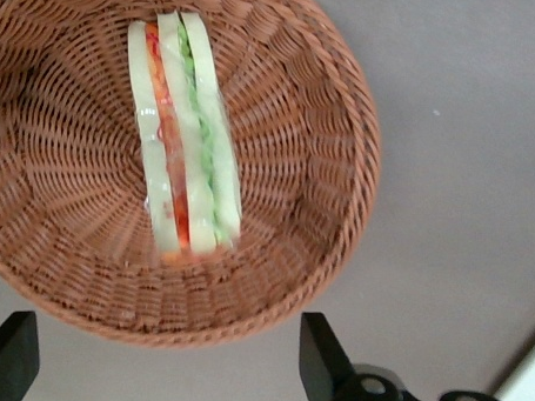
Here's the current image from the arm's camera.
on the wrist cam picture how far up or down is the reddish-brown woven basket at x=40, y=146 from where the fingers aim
0.042 meters up
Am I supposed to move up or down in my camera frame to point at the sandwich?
up
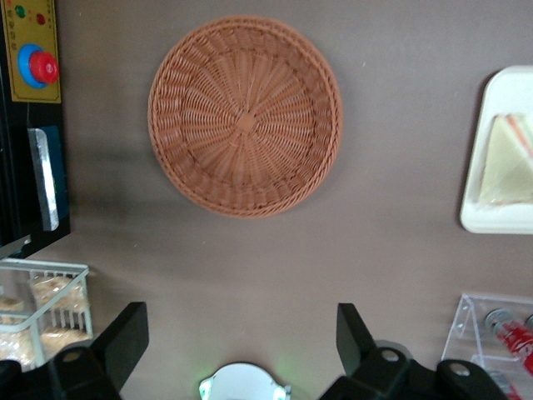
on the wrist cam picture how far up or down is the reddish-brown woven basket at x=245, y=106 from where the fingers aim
0.148 meters up
